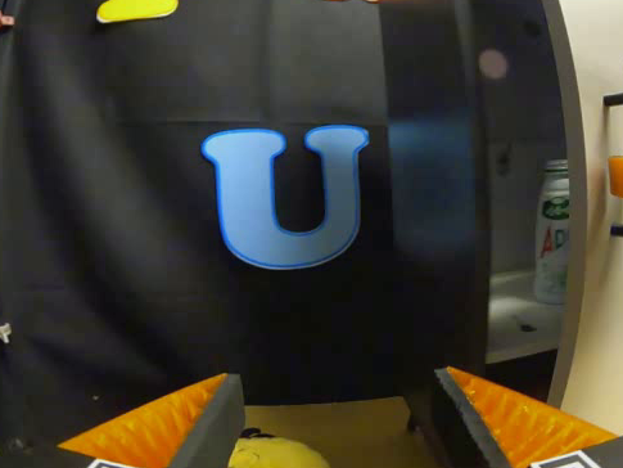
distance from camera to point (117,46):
699 millimetres
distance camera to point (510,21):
578 millimetres
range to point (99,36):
690 millimetres
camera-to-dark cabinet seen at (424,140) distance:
455 millimetres
